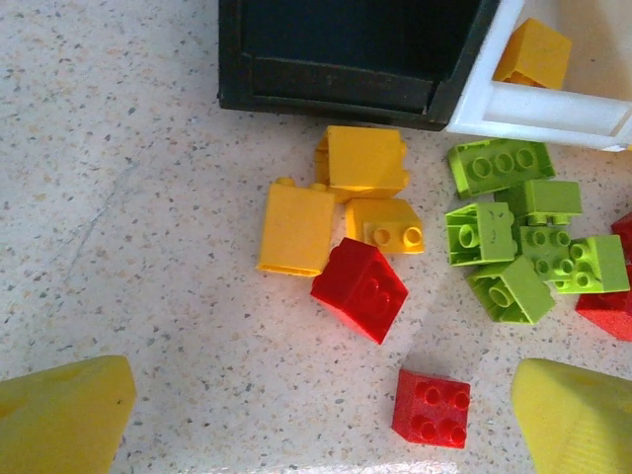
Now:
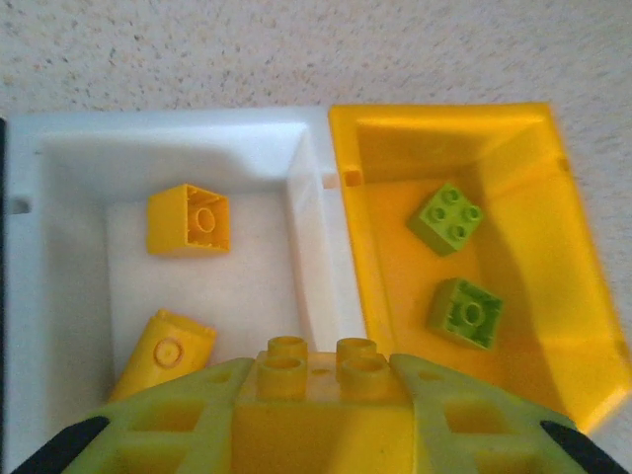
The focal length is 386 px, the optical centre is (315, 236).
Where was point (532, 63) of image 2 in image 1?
out of view
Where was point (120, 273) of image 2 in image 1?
out of view
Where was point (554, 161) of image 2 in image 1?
out of view
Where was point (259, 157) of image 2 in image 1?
out of view
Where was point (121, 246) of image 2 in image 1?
out of view
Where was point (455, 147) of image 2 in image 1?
out of view
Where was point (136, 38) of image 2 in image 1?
out of view
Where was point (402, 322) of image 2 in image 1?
out of view
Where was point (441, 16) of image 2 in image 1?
out of view
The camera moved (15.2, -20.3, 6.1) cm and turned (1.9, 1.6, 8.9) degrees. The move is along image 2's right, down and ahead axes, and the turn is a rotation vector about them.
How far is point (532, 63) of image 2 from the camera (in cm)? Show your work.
In image 1: out of view, so can't triangulate
Estimated depth ≈ 30.5 cm
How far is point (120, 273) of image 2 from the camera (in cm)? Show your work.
In image 1: out of view, so can't triangulate
Estimated depth ≈ 20.3 cm
